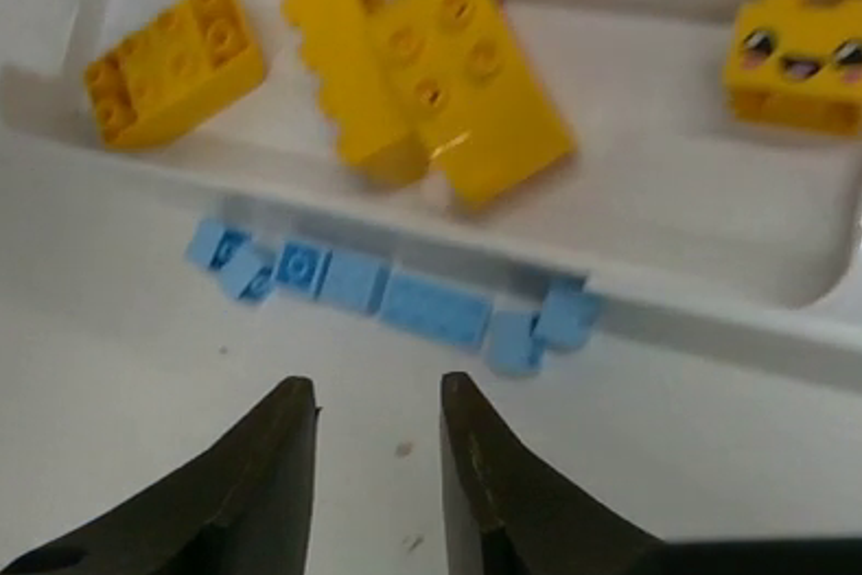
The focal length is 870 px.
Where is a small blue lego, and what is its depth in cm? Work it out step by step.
Pixel: (513, 353)
Endpoints: (515, 311), (515, 377)
Apparent span = 377 - 311 = 66 px
Real span ~ 1.8 cm
Distance from the camera = focal length * real span / apparent span = 870 * 1.8 / 66 = 23.7 cm
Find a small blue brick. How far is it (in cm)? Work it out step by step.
Pixel: (429, 309)
Endpoints: (427, 338), (443, 286)
Apparent span = sqrt((443 - 427)**2 + (338 - 286)**2) = 54 px
Real span ~ 1.6 cm
Distance from the camera = focal length * real span / apparent span = 870 * 1.6 / 54 = 25.8 cm
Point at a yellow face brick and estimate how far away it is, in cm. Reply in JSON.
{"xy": [808, 66], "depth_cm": 18.5}
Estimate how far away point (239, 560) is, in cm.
8.4
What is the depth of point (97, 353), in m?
0.30
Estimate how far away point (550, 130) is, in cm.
21.0
